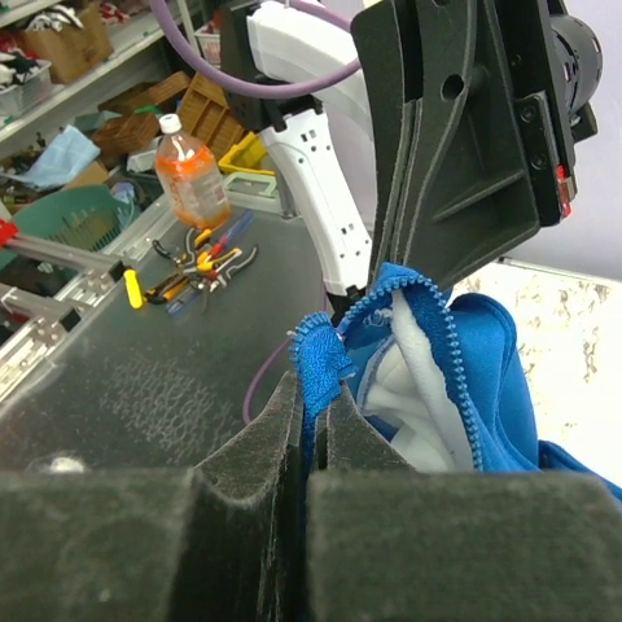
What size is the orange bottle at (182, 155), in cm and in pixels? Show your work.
Real size ≈ 19.2 cm
Opposite edges: (167, 115), (209, 227)
Apparent size = √((209 - 167)² + (227 - 115)²) = 120 px
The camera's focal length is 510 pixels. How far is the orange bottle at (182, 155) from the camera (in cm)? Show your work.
Distance from the camera = focal length · real size / apparent size = 510 · 19.2 / 120 = 81.6 cm
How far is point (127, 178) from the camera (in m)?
2.200
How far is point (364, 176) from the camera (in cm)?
84.8
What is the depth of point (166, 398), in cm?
68.6
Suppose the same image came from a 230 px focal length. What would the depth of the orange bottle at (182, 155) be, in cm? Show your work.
Distance from the camera = focal length · real size / apparent size = 230 · 19.2 / 120 = 36.8 cm
